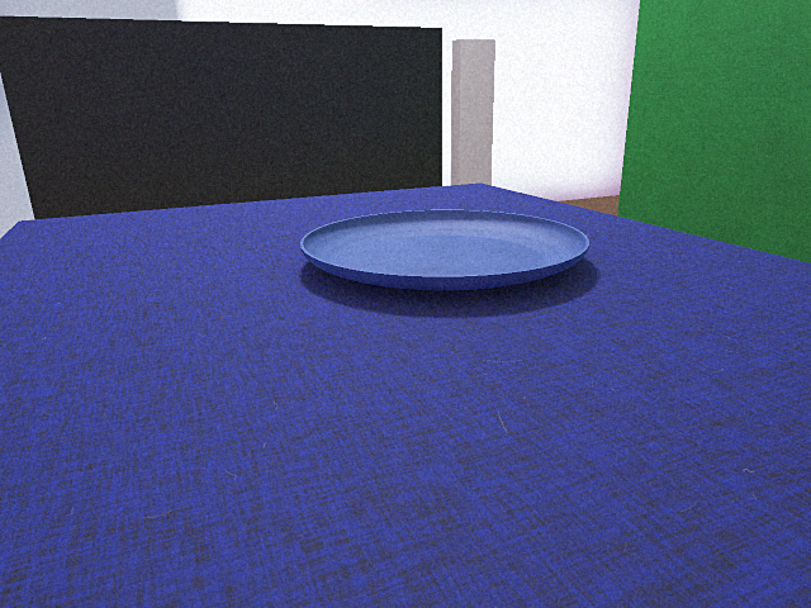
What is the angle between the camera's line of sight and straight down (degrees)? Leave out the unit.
70
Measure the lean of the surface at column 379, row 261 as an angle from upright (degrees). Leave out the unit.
90
